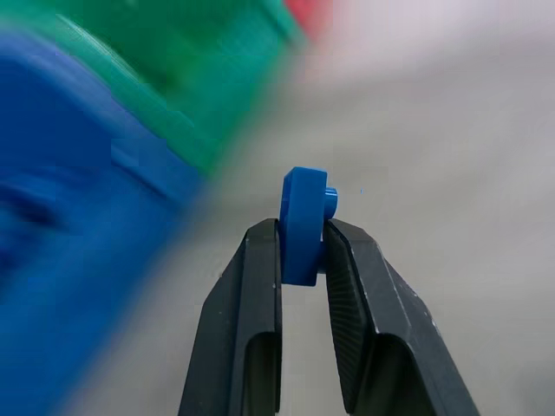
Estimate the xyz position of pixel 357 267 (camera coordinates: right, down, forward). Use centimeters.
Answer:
(1.6, 1.2, 7.0)

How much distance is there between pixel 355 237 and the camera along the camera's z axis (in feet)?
0.264

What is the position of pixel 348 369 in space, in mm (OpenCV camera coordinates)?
(14, 32, 68)

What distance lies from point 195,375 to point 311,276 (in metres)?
0.041

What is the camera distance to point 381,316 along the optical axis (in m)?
0.061

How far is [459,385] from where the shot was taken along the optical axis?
55 mm

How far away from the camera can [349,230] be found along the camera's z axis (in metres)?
0.086

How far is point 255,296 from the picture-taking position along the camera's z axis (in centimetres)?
6.5

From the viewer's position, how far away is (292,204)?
0.090 metres

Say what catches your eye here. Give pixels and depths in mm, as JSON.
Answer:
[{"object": "blue block", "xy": [303, 224], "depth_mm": 90}]

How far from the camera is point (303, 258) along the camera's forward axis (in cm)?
8.9

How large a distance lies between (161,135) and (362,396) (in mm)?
109

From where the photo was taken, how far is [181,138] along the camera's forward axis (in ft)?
0.449

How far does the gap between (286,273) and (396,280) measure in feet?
0.097
